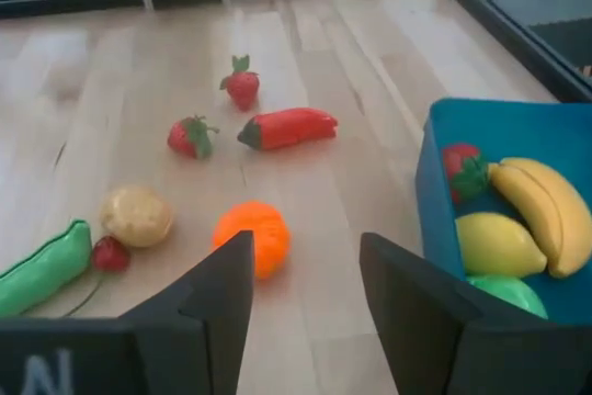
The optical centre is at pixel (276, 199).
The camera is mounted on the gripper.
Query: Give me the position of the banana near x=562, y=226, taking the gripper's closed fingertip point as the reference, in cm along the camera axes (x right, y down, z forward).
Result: (17.5, 0.2, 11.6)
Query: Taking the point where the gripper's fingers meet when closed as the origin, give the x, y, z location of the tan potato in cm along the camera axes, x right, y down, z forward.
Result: (-10.5, -0.6, 13.1)
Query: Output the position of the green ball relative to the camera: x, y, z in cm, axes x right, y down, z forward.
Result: (12.6, 5.0, 18.9)
